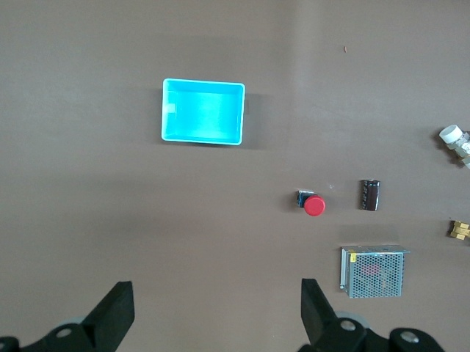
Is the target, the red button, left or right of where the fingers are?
right
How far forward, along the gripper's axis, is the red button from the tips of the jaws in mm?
359
